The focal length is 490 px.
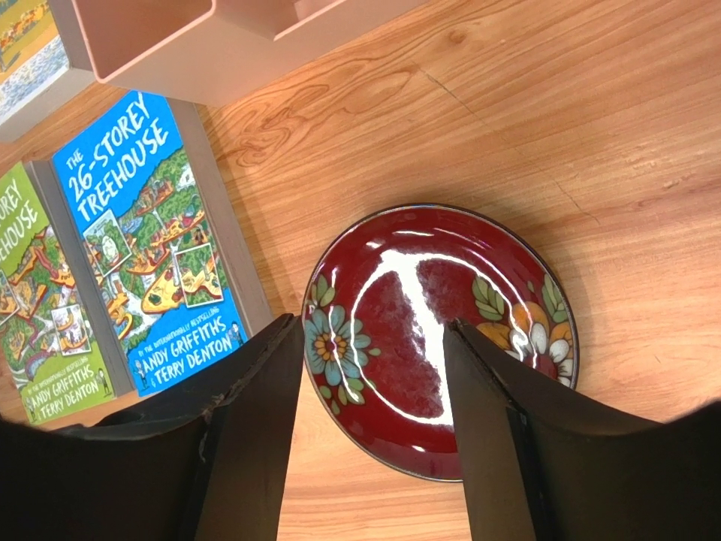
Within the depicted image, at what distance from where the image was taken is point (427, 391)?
11.09 inches

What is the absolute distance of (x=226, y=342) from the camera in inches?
12.40

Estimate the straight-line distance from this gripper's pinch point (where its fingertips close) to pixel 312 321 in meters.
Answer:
0.15

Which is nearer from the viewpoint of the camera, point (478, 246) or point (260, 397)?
point (260, 397)

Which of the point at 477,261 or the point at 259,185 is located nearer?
the point at 477,261

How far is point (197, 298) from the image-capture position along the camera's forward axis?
1.067 ft

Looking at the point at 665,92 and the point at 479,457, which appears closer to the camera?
the point at 479,457

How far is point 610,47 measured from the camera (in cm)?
22.6

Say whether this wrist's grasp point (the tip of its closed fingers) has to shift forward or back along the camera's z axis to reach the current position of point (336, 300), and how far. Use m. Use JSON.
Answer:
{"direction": "forward", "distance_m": 0.143}

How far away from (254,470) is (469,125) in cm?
21.6

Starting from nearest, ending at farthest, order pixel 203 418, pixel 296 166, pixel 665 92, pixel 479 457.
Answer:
1. pixel 203 418
2. pixel 479 457
3. pixel 665 92
4. pixel 296 166

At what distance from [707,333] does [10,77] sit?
49.4cm

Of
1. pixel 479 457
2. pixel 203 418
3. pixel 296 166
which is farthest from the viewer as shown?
pixel 296 166

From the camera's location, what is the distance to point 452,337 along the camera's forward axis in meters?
0.13

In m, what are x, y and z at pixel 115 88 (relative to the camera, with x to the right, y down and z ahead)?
(-0.183, -0.136, 0.363)

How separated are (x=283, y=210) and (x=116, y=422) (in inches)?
9.96

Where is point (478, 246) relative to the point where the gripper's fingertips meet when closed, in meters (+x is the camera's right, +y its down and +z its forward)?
(0.058, -0.029, 0.101)

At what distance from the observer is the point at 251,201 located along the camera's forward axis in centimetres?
32.7

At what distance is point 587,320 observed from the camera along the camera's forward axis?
24.8 centimetres

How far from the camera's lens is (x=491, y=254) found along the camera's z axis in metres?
0.25

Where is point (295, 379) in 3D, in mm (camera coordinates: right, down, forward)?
(-19, 31, 141)

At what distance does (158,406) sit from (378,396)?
224 millimetres

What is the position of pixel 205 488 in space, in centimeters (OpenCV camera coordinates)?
(-2.2, 3.1, 7.0)

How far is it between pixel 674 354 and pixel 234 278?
25.0 centimetres

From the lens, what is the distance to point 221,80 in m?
0.29

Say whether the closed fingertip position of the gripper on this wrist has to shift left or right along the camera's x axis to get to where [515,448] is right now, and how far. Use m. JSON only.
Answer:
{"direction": "right", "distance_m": 0.020}

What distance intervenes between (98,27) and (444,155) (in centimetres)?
19.5
